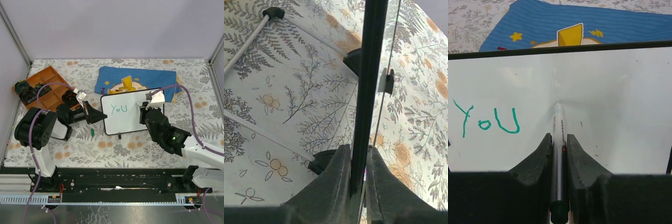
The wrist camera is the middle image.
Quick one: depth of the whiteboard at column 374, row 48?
I'd estimate 8.8 cm.
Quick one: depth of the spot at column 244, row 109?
I'd estimate 25.3 cm.
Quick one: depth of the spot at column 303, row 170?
I'd estimate 25.7 cm.
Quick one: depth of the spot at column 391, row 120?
I'd estimate 37.5 cm.
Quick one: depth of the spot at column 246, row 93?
I'd estimate 26.3 cm.
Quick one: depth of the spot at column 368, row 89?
I'd estimate 9.6 cm.
